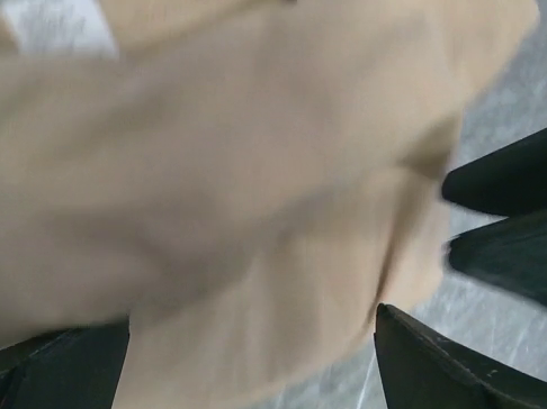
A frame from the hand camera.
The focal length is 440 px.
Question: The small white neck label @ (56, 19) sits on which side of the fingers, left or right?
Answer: left

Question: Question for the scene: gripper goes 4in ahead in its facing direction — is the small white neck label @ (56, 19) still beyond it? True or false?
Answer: false

